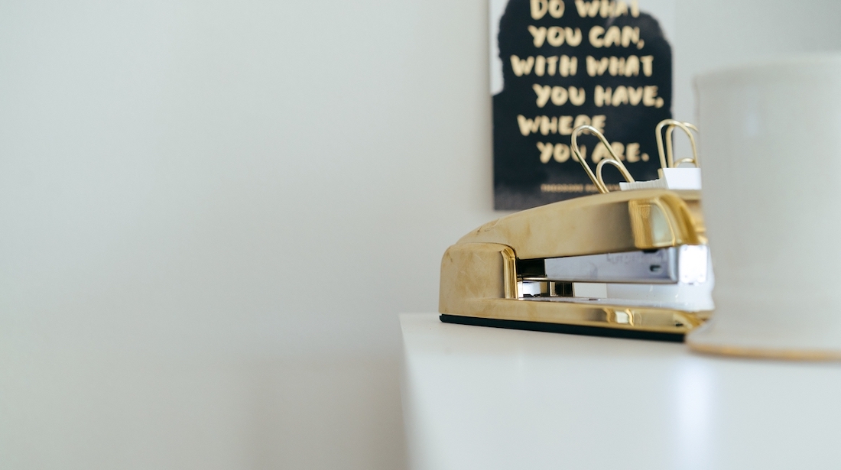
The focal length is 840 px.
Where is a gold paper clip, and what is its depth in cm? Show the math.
Position in the image: (600, 164)
Opposite edges: (575, 128), (628, 182)
Apparent span = √((628 - 575)² + (182 - 128)²) = 76 px
Physical span ≈ 5.0 cm
Distance from the camera = focal length × physical span / apparent span = 840 × 5.0 / 76 = 55.3 cm
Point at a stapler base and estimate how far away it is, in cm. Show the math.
Position in the image: (563, 329)
Opposite edges: (439, 317), (682, 338)
Apparent span = √((682 - 439)² + (338 - 317)²) = 244 px
Physical span ≈ 12.8 cm
Distance from the camera = focal length × physical span / apparent span = 840 × 12.8 / 244 = 44.1 cm
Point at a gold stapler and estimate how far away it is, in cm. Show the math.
Position in the image: (588, 262)
Opposite edges: (442, 287), (704, 242)
Apparent span = √((704 - 442)² + (287 - 242)²) = 266 px
Physical span ≈ 14.2 cm
Distance from the camera = focal length × physical span / apparent span = 840 × 14.2 / 266 = 44.8 cm
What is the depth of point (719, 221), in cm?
33.8
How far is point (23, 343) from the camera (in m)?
0.759
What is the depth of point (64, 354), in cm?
76.3
